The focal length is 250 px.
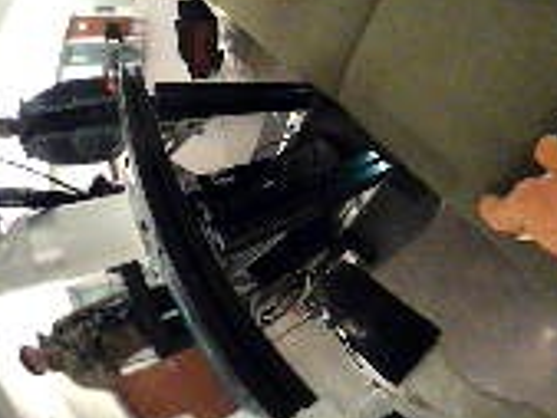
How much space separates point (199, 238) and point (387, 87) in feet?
0.99

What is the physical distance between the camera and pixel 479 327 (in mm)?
733

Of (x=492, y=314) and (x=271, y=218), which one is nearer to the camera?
(x=271, y=218)

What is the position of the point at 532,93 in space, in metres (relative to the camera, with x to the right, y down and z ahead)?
(0.243, -0.094, 0.140)

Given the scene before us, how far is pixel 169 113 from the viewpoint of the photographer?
36.1 cm

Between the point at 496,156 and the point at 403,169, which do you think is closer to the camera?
the point at 496,156

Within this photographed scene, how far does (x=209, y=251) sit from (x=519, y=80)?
37.4cm

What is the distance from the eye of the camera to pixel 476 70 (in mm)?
177

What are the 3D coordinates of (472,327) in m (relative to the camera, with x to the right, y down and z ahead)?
(0.686, 0.515, 0.756)

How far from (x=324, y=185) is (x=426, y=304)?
34.62 inches

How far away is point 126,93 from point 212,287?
36.9 centimetres

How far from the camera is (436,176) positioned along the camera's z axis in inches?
10.73

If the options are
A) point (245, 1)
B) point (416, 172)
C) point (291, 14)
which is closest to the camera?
point (416, 172)

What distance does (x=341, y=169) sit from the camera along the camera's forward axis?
1.171ft

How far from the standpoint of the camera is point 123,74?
1.385 feet

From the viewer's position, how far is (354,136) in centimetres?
47.9

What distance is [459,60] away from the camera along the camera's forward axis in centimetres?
18.7

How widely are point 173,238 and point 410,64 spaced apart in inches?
13.66

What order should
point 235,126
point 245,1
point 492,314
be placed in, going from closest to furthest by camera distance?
1. point 245,1
2. point 492,314
3. point 235,126

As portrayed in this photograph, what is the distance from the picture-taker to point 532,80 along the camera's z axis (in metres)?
0.14

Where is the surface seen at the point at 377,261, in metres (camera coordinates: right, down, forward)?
(0.219, 0.131, 0.555)

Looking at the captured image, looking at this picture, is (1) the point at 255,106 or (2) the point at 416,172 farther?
(1) the point at 255,106

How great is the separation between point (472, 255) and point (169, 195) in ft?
2.84
